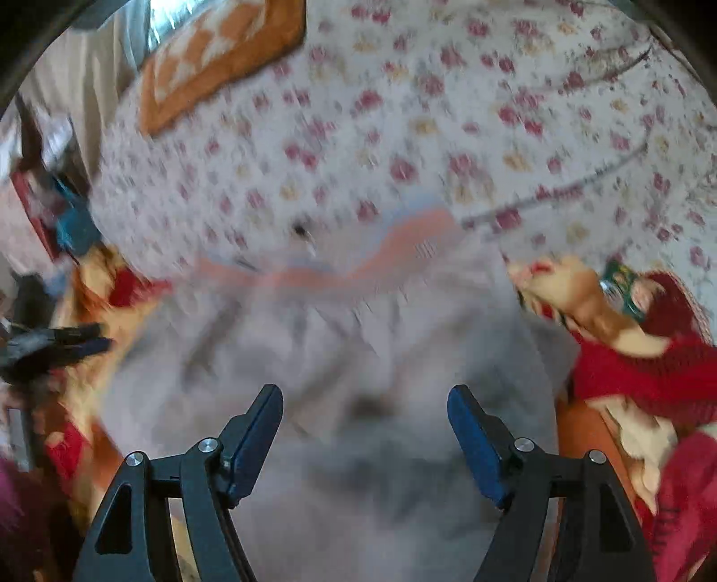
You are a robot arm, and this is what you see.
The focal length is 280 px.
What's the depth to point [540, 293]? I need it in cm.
21.1

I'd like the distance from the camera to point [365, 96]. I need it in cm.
24.6

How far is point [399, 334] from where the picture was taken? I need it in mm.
183

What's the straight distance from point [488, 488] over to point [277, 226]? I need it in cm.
34.5

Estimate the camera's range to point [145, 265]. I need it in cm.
48.9

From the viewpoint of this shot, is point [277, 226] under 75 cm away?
yes

